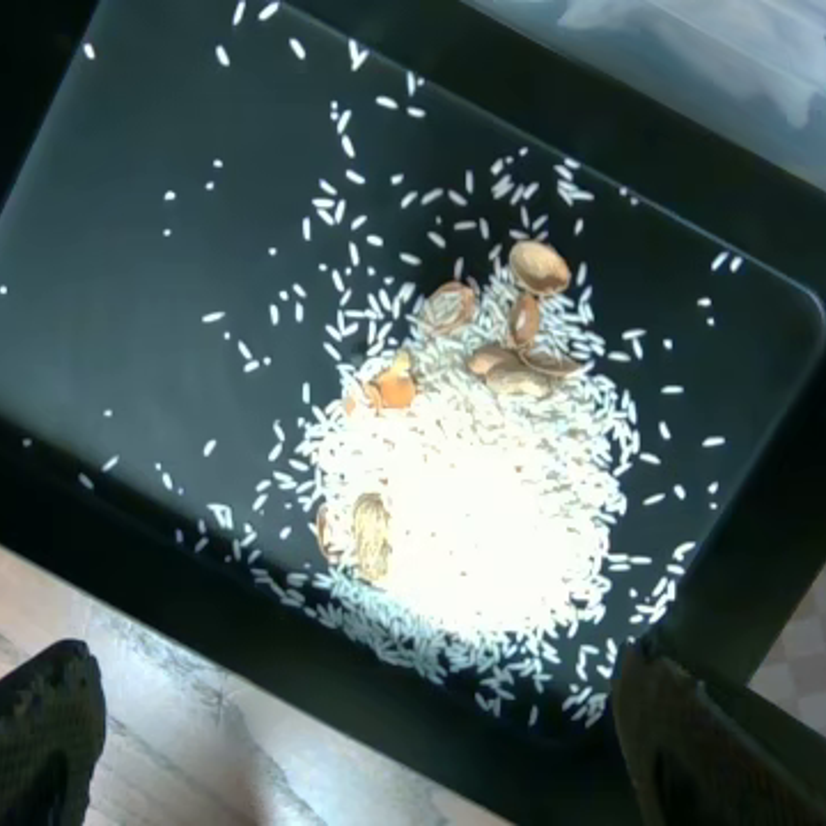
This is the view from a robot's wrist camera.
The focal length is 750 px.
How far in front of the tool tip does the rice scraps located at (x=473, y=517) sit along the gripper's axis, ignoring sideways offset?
Approximately 12.7 centimeters
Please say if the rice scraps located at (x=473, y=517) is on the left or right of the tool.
Right
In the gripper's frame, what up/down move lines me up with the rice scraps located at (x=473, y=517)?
Down 6.1 centimeters
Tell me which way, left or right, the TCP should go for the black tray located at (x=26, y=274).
Left
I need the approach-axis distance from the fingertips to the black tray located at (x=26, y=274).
Approximately 16.6 centimeters
